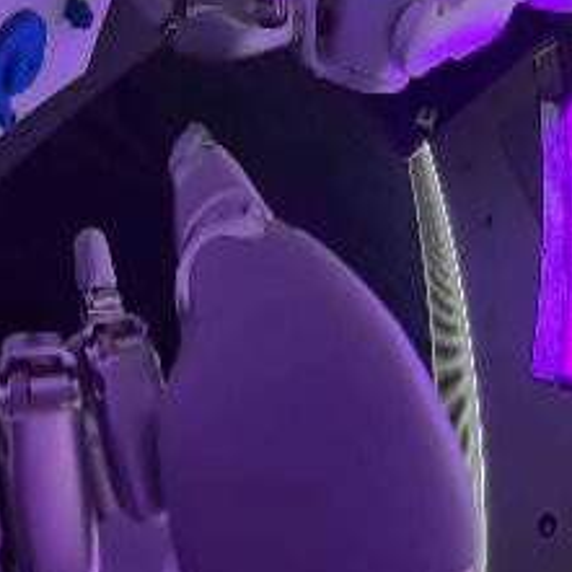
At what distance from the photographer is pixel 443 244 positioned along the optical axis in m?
2.069

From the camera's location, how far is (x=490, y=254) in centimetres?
178.5

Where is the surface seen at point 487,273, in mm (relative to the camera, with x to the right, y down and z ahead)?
(1082, -59, 1746)

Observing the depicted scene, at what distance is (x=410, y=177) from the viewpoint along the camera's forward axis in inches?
102.27

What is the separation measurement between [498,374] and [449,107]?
182.1cm

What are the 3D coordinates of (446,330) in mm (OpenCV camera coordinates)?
(838, 172, 1748)

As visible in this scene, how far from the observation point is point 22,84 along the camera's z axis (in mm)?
191

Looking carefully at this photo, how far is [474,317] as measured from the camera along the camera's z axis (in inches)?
66.01

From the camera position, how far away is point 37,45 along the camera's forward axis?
0.614ft

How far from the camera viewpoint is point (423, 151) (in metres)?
2.631

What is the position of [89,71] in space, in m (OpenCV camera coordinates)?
(-0.236, -0.225, 0.361)

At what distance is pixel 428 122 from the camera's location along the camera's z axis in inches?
100.87

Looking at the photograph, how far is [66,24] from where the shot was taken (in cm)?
23.3
